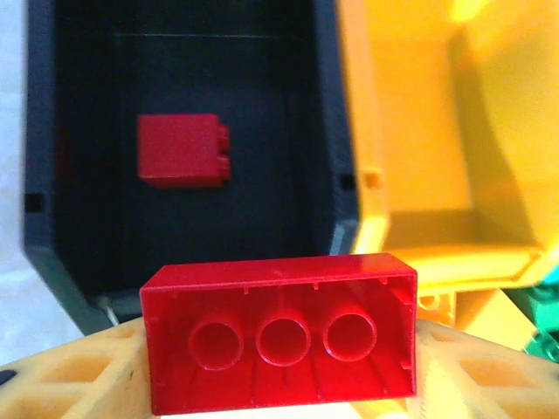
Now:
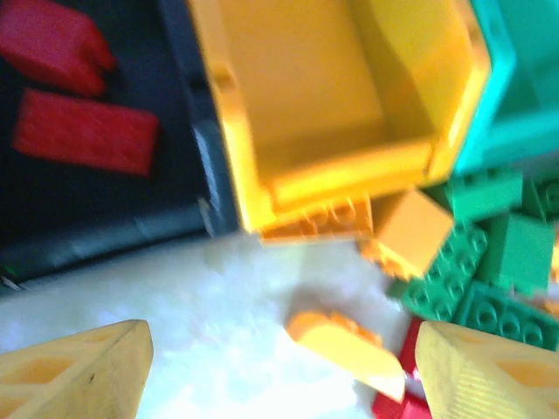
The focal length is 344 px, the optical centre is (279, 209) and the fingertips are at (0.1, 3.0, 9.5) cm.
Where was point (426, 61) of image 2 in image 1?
[539, 174]
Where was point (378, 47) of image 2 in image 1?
[483, 145]
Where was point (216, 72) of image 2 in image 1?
[365, 170]
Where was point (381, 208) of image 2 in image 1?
[464, 301]
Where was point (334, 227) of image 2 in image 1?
[420, 310]
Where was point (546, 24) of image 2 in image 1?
out of view
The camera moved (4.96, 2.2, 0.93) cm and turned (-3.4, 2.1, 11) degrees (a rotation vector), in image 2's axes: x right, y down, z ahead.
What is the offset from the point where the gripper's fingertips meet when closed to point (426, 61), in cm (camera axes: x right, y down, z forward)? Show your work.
In image 1: (539, 174)
Lens distortion: small
Corrected for the turn = (539, 174) rotated by (3.4, -2.1, -11) degrees = (510, 107)
Parallax in x = 510 - 426 = 84 px
Pixels from centre = 510 - 279 = 231 px
Depth = (focal length × move right - pixels from centre × move ahead) / parallax = (344 × 4.96 - 231 × 0.93) / 84 = (1706.24 - 214.83) / 84 = 1491.41 / 84 = 17.8 cm
Right of the camera = (x - centre x) × depth / focal length = (426 - 279) × 17.8 / 344 = 7.6 cm
Down from the camera = (y - centre y) × depth / focal length = (61 - 209) × 17.8 / 344 = -7.7 cm
Offset = (right, down, depth) - fingertips = (7.6, -7.7, 17.8) - (0.1, 3.0, 9.5) = (7.5, -10.7, 8.3) cm
Between the fingers? no
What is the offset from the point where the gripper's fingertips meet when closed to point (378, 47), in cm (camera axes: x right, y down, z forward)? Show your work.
In image 1: (483, 145)
Lens distortion: small
Corrected for the turn = (483, 145) rotated by (3.4, -2.1, -11) degrees = (452, 89)
Parallax in x = 452 - 378 = 74 px
Pixels from centre = 452 - 279 = 173 px
Depth = (focal length × move right - pixels from centre × move ahead) / parallax = (344 × 4.96 - 173 × 0.93) / 74 = (1706.24 - 160.89) / 74 = 1545.35 / 74 = 20.9 cm
Right of the camera = (x - centre x) × depth / focal length = (378 - 279) × 20.9 / 344 = 6.0 cm
Down from the camera = (y - centre y) × depth / focal length = (47 - 209) × 20.9 / 344 = -9.8 cm
Offset = (right, down, depth) - fingertips = (6.0, -9.8, 20.9) - (0.1, 3.0, 9.5) = (5.9, -12.8, 11.4) cm
Between the fingers? no
